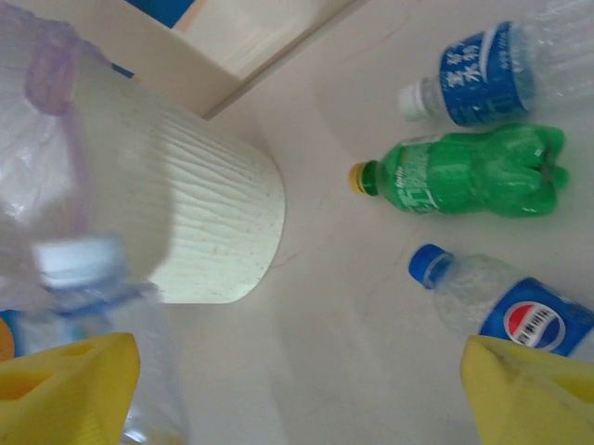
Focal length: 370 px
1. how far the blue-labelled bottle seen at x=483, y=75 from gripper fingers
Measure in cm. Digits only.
23
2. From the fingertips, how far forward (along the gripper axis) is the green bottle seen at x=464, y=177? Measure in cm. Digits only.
16
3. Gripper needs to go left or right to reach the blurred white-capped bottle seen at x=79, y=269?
left
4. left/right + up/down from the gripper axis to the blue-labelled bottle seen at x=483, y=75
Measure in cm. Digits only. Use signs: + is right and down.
(+12, -5)
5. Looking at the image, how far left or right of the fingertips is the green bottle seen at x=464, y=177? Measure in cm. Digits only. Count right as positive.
+11
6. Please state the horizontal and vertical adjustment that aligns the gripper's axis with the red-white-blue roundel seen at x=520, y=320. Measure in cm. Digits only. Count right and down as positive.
(+12, +6)
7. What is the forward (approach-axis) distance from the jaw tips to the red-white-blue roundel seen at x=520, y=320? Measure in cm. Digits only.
8
